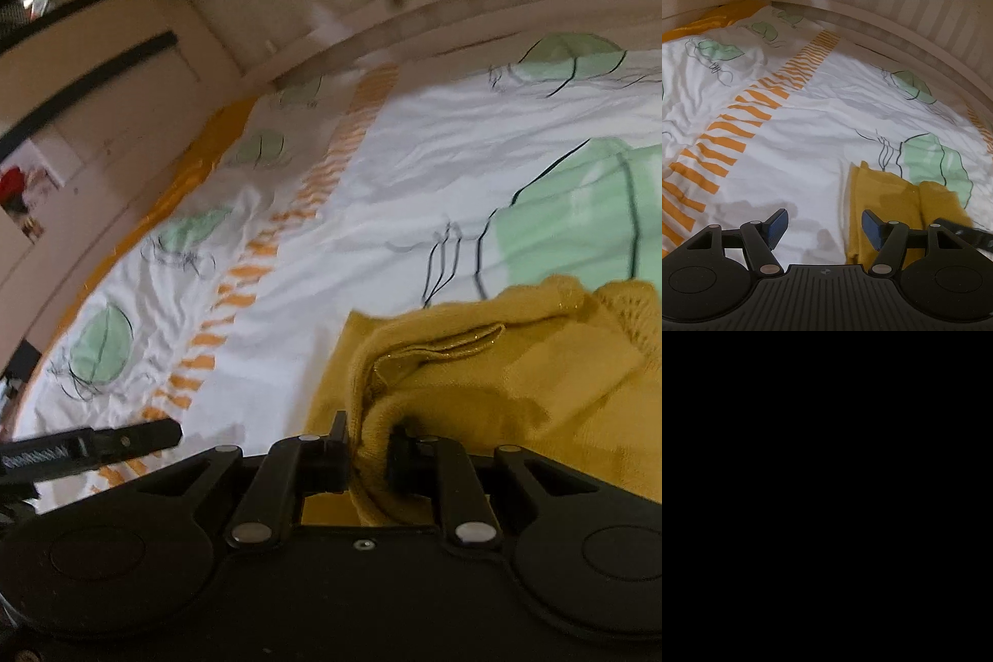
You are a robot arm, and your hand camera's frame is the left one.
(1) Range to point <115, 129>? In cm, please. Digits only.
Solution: 74.9
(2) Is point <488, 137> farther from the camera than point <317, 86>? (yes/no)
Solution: No
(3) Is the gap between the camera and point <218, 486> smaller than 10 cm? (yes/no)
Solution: Yes
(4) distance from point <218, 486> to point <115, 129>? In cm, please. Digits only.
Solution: 101.0
